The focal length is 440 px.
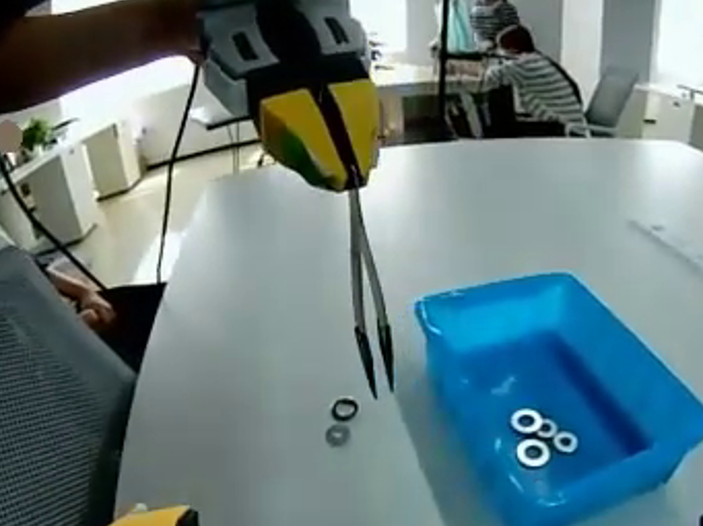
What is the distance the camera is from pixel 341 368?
0.31 m

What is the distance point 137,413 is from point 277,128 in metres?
0.25

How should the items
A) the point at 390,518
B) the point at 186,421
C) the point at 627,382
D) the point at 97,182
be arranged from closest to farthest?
1. the point at 390,518
2. the point at 627,382
3. the point at 186,421
4. the point at 97,182

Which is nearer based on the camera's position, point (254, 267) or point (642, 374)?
point (642, 374)

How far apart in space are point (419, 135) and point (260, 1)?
9.211 ft

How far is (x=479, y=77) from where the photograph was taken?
84.74 inches

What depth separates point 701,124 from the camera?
2.25m

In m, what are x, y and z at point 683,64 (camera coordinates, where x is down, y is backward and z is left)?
(-2.432, -3.477, -3.472)

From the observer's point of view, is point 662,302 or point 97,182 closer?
point 662,302

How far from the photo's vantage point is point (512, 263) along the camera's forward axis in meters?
0.42

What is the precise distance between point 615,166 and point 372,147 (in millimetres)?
739

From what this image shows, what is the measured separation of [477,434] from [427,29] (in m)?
4.26

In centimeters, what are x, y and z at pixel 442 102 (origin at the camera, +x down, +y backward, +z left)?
(-77.7, -195.7, -39.6)

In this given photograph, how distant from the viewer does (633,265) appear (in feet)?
1.28

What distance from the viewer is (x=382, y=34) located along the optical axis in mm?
3737

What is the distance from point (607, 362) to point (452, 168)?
0.52 m

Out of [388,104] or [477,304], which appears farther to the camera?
[388,104]

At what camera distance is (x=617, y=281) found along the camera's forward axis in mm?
367

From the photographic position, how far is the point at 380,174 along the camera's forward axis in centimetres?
71.2

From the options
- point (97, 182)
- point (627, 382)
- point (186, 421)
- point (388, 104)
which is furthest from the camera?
point (97, 182)

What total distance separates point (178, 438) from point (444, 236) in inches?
13.62

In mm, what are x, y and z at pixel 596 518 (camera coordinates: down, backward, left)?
(134, -173, -124)

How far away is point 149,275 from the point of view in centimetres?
218.6
